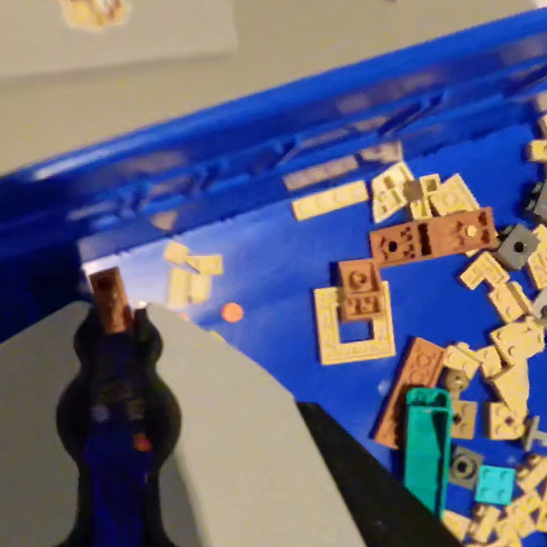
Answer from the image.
Is the point at (110, 201) out past 72 millimeters from the camera? Yes
Calculate the distance from the point at (43, 390) to the point at (532, 220). About 250 millimeters
How far away does the point at (133, 512) sit from the point where this was shot? About 215 millimeters
Give me the depth of the point at (532, 220). About 288 millimeters
Judge whether the point at (43, 390) lies more than 200 millimeters away from the camera. No
From this vantage point, how far off is the point at (105, 501)? About 211 millimeters
